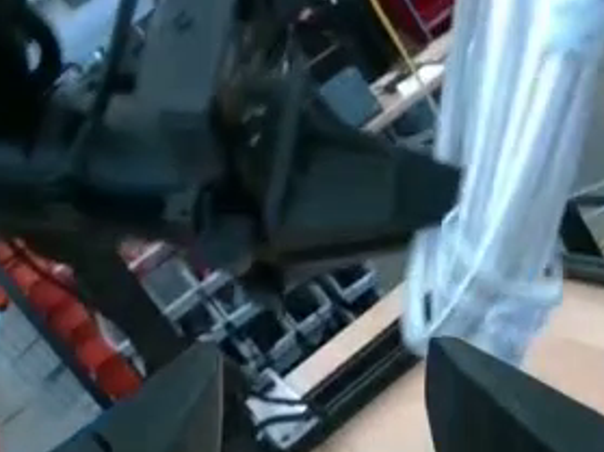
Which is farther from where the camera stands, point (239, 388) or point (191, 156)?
point (239, 388)

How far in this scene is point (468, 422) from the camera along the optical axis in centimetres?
8.8

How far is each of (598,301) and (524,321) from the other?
23.04 inches

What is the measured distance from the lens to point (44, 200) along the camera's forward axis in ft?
0.793

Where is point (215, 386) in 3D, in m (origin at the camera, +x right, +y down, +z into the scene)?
(-0.011, 0.020, 0.088)

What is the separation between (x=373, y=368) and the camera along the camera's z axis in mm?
766

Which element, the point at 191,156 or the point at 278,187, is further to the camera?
the point at 278,187

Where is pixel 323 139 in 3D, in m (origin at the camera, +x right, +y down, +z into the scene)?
(0.007, -0.028, 0.233)

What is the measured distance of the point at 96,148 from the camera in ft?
0.780

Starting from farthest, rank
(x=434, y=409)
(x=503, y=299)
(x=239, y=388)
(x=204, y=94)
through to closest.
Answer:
1. (x=239, y=388)
2. (x=204, y=94)
3. (x=503, y=299)
4. (x=434, y=409)

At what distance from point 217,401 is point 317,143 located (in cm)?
15.3

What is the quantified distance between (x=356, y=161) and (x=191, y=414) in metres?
0.164

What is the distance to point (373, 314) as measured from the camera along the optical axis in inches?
35.73

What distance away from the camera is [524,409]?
79mm

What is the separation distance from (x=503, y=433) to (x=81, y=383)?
2.936 m

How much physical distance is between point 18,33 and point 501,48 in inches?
6.24

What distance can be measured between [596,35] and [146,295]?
1.790 feet

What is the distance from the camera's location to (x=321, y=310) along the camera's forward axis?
247.5 centimetres

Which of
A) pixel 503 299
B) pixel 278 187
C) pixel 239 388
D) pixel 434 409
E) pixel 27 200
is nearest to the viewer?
pixel 434 409

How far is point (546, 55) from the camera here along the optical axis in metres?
0.116

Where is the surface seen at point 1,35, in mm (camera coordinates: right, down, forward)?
(-93, -58, 210)

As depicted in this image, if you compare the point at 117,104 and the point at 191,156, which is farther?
the point at 117,104

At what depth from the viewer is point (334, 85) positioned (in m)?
2.385
